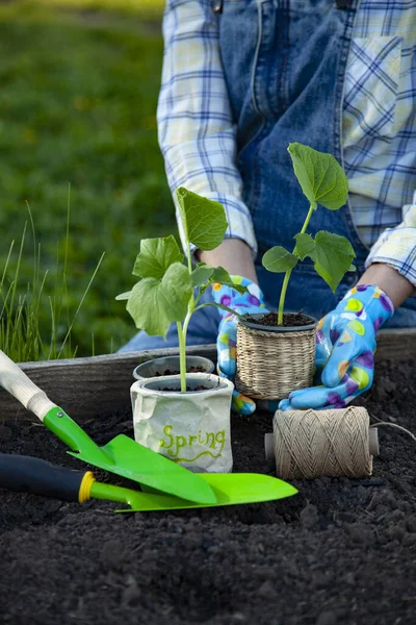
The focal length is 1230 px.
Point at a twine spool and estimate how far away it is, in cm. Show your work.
Pixel: (323, 443)
Edges: (274, 444), (375, 442)
Apparent span = √((375 − 274)² + (444 − 442)²) = 101 px
True span ≈ 9.8 cm
Distance from the camera = focal length × true span ÷ apparent span = 1230 × 9.8 ÷ 101 = 119.3 cm
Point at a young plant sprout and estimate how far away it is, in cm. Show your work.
Pixel: (178, 273)
Edges: (182, 390), (205, 198)
Apparent span = √((205 − 182)² + (390 − 198)²) = 193 px
True span ≈ 18.2 cm
Distance from the camera = focal length × true span ÷ apparent span = 1230 × 18.2 ÷ 193 = 116.0 cm
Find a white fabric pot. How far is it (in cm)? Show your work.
Pixel: (185, 420)
Edges: (132, 384), (231, 451)
Apparent span = √((231 − 132)² + (451 − 384)²) = 120 px
True span ≈ 11.3 cm
Distance from the camera = focal length × true span ÷ apparent span = 1230 × 11.3 ÷ 120 = 115.8 cm
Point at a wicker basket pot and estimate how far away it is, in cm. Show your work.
Pixel: (275, 358)
Edges: (235, 377), (314, 339)
Apparent span = √((314 − 235)² + (377 − 339)²) = 88 px
True span ≈ 8.9 cm
Distance from the camera = focal length × true span ÷ apparent span = 1230 × 8.9 ÷ 88 = 124.4 cm
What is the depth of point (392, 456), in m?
1.261
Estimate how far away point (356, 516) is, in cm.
112.0
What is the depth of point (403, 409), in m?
1.399
